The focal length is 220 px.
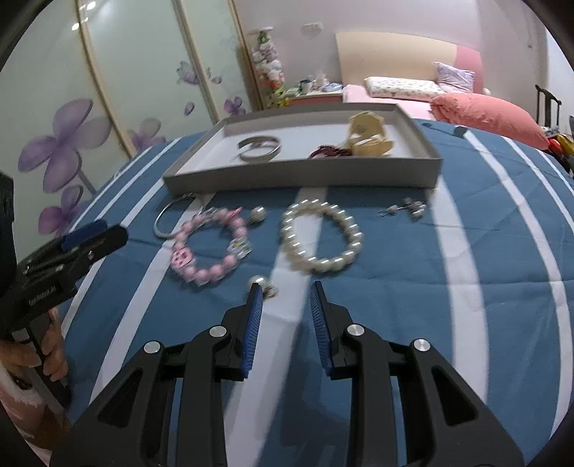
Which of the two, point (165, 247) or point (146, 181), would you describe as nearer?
point (165, 247)

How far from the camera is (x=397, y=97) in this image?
1.28 metres

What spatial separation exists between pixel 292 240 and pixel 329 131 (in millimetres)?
228

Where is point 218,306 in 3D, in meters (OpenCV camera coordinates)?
(-0.049, 0.053, 0.149)

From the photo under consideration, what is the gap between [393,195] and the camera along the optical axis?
191 mm

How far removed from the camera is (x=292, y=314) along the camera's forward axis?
0.14 m

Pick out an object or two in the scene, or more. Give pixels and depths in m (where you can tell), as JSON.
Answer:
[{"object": "white pearl bracelet", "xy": [320, 236]}, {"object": "cream box", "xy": [369, 138]}, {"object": "silver cuff", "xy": [258, 148], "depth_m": 0.314}, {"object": "pink bead bracelet", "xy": [210, 246]}, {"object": "grey tray", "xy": [301, 177], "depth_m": 0.213}]

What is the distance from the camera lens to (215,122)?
57.06 inches

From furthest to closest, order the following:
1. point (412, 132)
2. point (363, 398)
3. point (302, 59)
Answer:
point (302, 59), point (412, 132), point (363, 398)

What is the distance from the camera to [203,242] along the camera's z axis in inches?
7.79

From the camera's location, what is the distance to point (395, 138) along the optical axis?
0.885 feet

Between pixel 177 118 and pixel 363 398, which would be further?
pixel 177 118

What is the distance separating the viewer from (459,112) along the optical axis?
27.02 inches

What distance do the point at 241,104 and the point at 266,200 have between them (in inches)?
76.27

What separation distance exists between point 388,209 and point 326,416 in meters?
0.17

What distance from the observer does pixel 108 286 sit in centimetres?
18.4

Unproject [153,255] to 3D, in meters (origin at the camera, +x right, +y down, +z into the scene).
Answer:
(-0.139, 0.023, 0.201)

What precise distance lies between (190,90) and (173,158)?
1.16 meters
